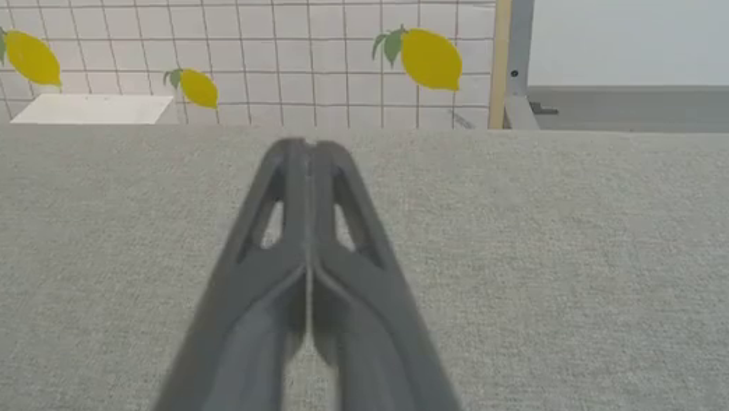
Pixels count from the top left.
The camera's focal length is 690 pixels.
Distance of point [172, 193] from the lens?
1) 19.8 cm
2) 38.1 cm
2
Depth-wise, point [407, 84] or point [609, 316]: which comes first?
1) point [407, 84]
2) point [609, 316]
2
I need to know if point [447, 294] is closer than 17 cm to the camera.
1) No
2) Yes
1
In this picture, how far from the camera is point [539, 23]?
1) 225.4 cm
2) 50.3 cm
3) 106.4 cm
3
